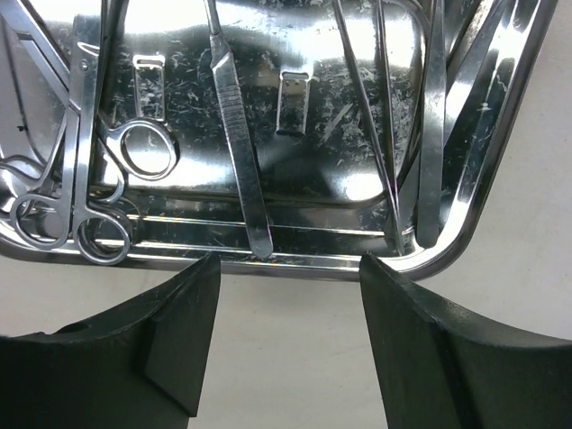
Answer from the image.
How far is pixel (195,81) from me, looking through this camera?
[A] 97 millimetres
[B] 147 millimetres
B

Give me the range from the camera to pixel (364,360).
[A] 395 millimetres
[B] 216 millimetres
B

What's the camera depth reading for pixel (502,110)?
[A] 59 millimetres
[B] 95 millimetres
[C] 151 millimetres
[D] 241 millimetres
C

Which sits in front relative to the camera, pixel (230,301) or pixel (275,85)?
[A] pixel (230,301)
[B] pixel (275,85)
B

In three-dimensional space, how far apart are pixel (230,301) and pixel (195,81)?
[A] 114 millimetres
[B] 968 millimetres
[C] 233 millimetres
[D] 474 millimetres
A

